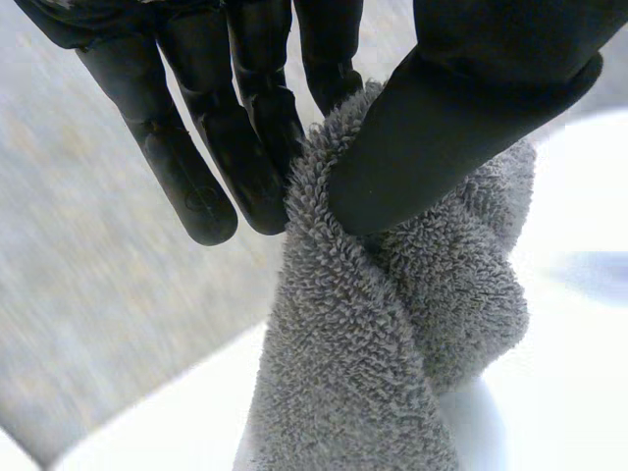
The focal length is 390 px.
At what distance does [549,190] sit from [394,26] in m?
0.385

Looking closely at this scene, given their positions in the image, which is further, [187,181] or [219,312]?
[219,312]

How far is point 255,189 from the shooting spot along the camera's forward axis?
129 millimetres

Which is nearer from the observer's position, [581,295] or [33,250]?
[581,295]

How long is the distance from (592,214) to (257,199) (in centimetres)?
50.6

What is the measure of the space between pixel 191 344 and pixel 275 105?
1.972 feet

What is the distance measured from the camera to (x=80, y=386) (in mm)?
617

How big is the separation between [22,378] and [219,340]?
0.300 m

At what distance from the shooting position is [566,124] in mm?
823

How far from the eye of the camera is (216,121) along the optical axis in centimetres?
12.8

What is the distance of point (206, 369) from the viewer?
2.087 ft

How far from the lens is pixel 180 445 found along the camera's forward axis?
0.473m

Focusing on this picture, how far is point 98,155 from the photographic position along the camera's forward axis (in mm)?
576

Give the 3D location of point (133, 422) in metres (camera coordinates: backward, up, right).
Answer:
(-0.597, -0.287, -0.283)

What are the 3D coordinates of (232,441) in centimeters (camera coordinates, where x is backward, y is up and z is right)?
(-43.0, -22.8, -9.3)

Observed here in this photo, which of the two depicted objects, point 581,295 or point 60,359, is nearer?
point 581,295

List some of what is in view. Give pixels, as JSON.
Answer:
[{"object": "towel", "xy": [392, 323]}]

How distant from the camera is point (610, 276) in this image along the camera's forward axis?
0.368 m
